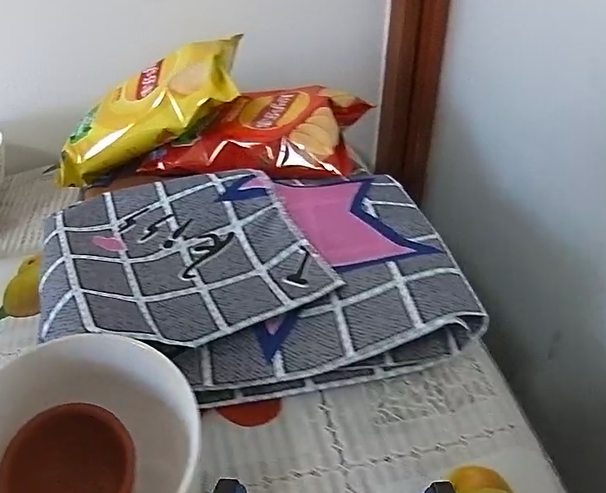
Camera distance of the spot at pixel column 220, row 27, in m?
Maybe 0.522 m.
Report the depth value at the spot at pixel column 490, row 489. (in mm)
Maybe 219 mm.
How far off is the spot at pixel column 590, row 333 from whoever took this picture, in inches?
I'd say 14.0 in.
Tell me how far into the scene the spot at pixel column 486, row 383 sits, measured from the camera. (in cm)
The depth is 27.9 cm.
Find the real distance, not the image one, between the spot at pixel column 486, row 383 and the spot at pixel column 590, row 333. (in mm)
That's roughly 145 mm.
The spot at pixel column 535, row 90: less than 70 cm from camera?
Yes
